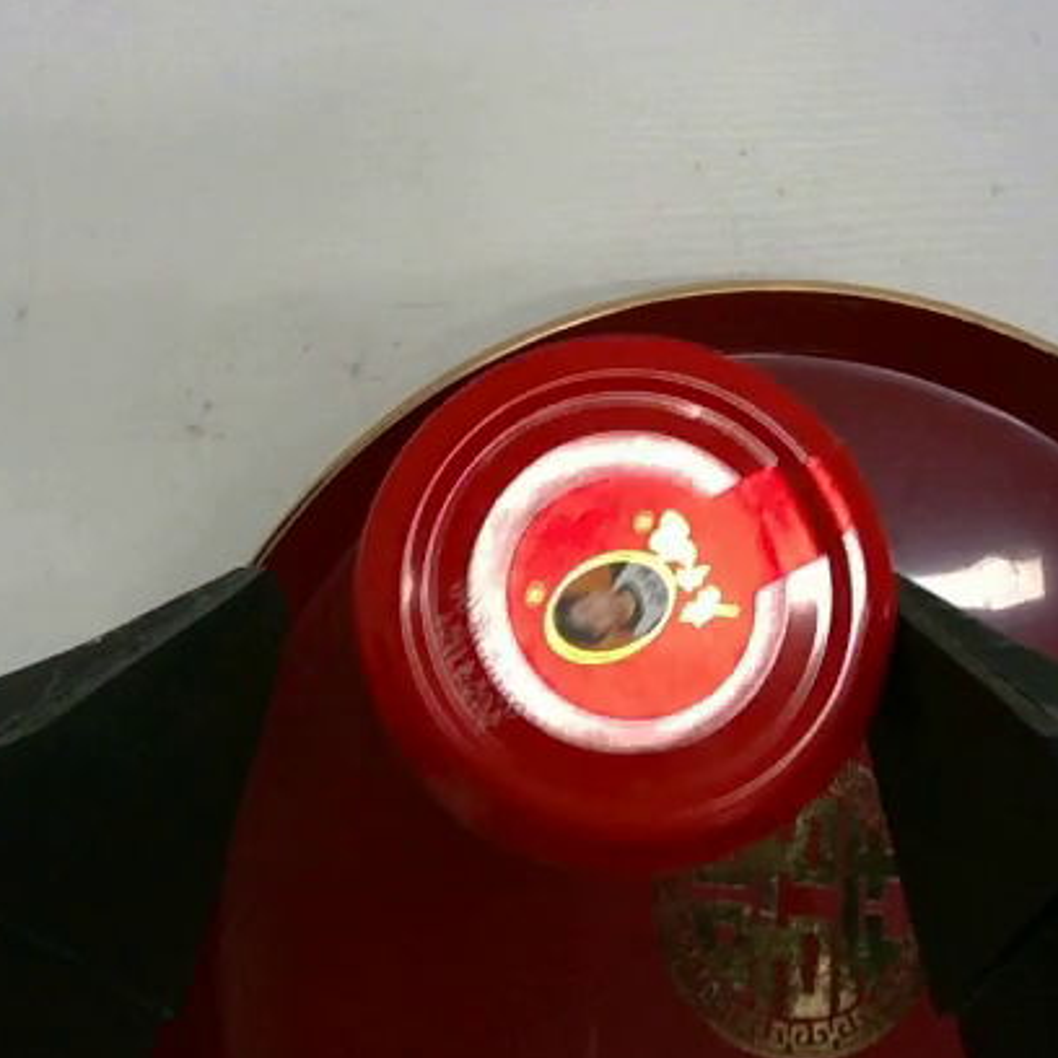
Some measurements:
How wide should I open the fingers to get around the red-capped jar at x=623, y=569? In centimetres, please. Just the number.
6.5
